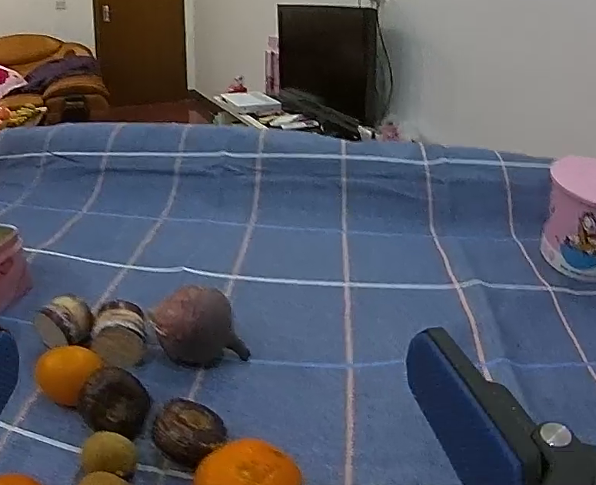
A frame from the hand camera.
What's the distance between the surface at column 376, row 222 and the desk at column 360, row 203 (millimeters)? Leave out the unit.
27

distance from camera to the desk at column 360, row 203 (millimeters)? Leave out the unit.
473

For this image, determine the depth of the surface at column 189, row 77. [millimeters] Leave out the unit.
4394

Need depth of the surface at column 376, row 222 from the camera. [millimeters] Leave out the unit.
461

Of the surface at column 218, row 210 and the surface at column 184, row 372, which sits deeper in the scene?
surface at column 218, row 210

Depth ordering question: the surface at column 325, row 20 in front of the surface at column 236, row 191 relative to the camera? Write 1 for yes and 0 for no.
0

